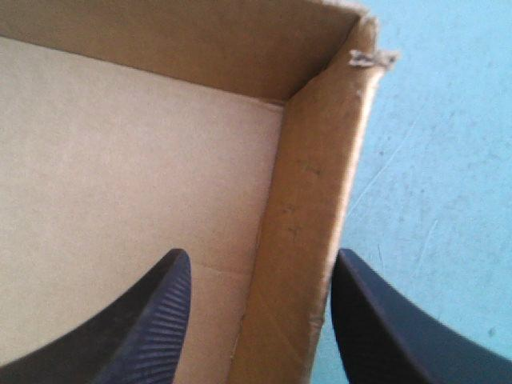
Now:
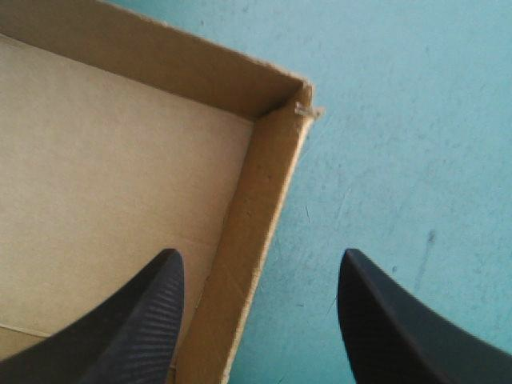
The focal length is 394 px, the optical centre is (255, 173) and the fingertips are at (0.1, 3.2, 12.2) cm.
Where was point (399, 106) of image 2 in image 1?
[500, 112]
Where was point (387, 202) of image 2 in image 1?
[483, 241]
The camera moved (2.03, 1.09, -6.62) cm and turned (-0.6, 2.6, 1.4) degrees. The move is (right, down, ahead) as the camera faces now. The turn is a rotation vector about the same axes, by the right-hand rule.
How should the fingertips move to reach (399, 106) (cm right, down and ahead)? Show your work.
Same point in image 1: (500, 112)
Lens distortion: small
Without the rotation = (500, 112) rotated by (0.6, -2.6, -1.4) degrees = (475, 104)
Disparity in x = 475 - 399 = 76 px
Pixels from centre = 475 - 255 = 220 px
Depth = (focal length × move right - pixels from centre × move ahead) / disparity = (394 × 2.03 - 220 × (-6.62)) / 76 = (799.82 - (-1456.4)) / 76 = 2256.22 / 76 = 29.7 cm
Right of the camera = (x - centre x) × depth / focal length = (399 - 255) × 29.7 / 394 = 10.9 cm
Down from the camera = (y - centre y) × depth / focal length = (106 - 173) × 29.7 / 394 = -5.1 cm
Offset = (right, down, depth) - fingertips = (10.9, -5.1, 29.7) - (0.1, 3.2, 12.2) = (10.8, -8.3, 17.5) cm
Between the fingers? no
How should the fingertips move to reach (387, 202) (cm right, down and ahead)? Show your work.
Same point in image 1: (483, 241)
Lens distortion: small
Without the rotation = (483, 241) rotated by (0.6, -2.6, -1.4) degrees = (461, 230)
Disparity in x = 461 - 387 = 74 px
Pixels from centre = 461 - 255 = 206 px
Depth = (focal length × move right - pixels from centre × move ahead) / disparity = (394 × 2.03 - 206 × (-6.62)) / 74 = (799.82 - (-1363.72)) / 74 = 2163.54 / 74 = 29.2 cm
Right of the camera = (x - centre x) × depth / focal length = (387 - 255) × 29.2 / 394 = 9.8 cm
Down from the camera = (y - centre y) × depth / focal length = (202 - 173) × 29.2 / 394 = 2.1 cm
Offset = (right, down, depth) - fingertips = (9.8, 2.1, 29.2) - (0.1, 3.2, 12.2) = (9.7, -1.1, 17.0) cm
Between the fingers? no
